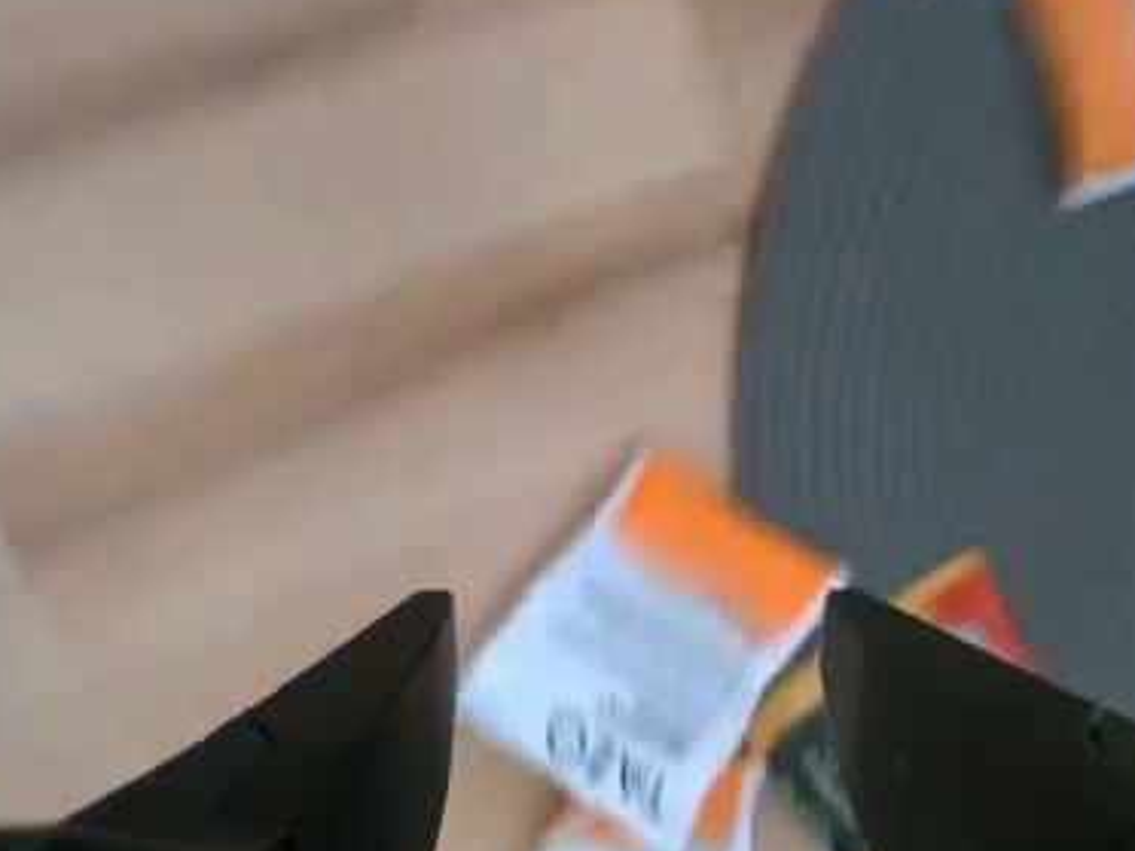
Test: the white-and-orange Tazo sachet at (657, 626) width greater than 10cm? Answer in JSON.
Answer: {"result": false}
For this image, determine the depth of the white-and-orange Tazo sachet at (657, 626). In cm, please. A rough figure will do. Answer in JSON.
Answer: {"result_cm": 23}
